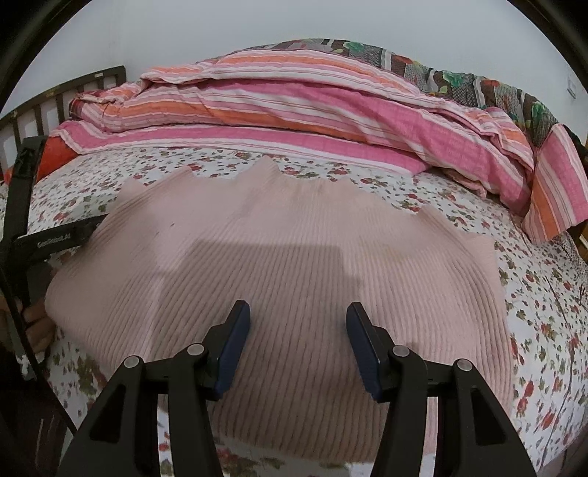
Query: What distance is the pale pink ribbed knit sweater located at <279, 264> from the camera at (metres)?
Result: 0.15 m
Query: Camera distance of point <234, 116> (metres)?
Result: 0.43 m
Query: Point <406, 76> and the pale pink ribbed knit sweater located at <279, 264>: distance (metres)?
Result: 0.58 m
